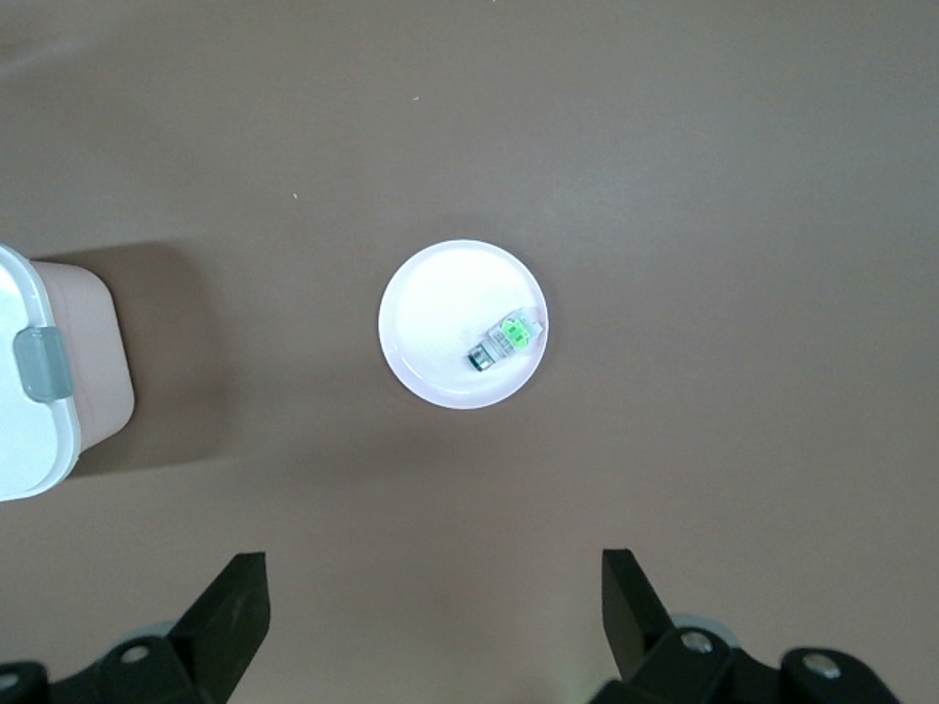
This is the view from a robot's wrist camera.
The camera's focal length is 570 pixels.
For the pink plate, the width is 7 inches.
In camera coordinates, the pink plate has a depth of 25 inches.
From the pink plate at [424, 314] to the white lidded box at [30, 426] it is 15 inches.
